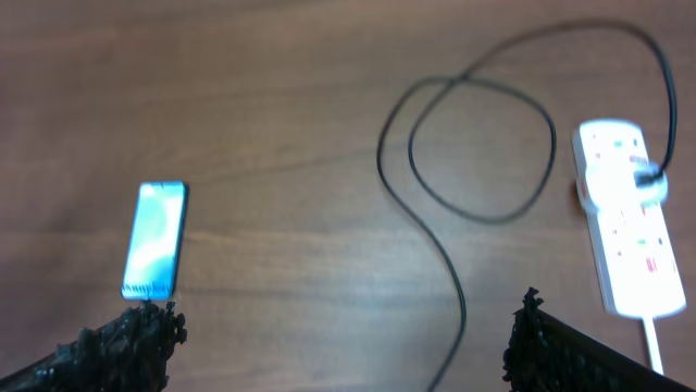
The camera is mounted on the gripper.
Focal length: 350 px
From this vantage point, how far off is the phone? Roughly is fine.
19 in

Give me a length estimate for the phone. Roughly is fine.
6 in

